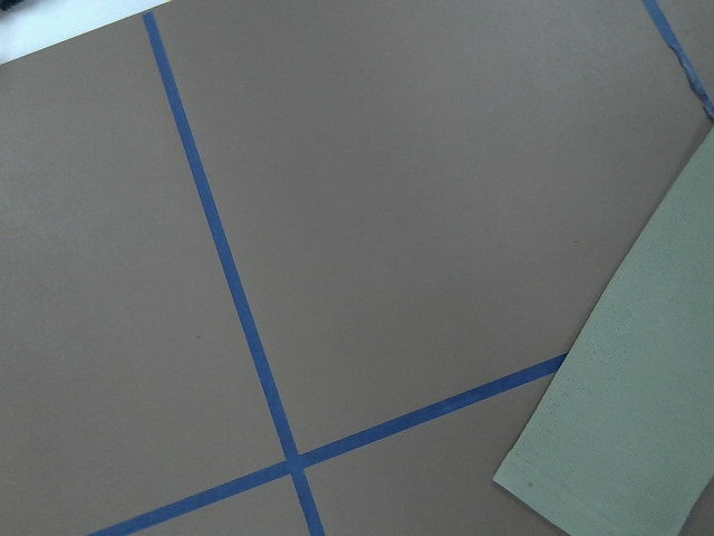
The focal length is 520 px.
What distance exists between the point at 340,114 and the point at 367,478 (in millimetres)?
284

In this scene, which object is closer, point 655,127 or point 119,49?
point 655,127

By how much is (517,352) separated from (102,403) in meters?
0.315

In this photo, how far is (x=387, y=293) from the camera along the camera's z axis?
399 mm

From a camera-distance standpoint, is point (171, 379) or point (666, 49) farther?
point (666, 49)

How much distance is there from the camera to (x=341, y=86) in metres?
0.431

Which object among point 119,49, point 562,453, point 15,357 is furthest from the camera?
point 119,49

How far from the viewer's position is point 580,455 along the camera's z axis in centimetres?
37.1

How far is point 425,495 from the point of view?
0.372 meters

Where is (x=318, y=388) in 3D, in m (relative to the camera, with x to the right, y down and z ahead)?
(-0.029, 0.087, 0.388)

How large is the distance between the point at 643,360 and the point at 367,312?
0.205 metres

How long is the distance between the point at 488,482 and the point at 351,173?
254mm

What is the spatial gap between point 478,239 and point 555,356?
0.104m

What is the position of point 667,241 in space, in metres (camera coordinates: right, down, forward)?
(0.236, -0.022, 0.395)

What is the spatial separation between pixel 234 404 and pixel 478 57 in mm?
339

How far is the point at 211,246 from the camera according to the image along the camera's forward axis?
41.2cm

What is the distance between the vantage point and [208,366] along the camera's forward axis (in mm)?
395

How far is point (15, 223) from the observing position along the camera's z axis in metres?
0.423

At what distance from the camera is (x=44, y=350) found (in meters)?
0.403

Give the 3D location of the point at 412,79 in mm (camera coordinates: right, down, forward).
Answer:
(45, -158, 429)

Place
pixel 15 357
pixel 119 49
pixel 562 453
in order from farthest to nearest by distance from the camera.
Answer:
pixel 119 49, pixel 15 357, pixel 562 453

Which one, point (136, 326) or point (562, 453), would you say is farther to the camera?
point (136, 326)

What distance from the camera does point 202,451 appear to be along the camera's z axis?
384 millimetres
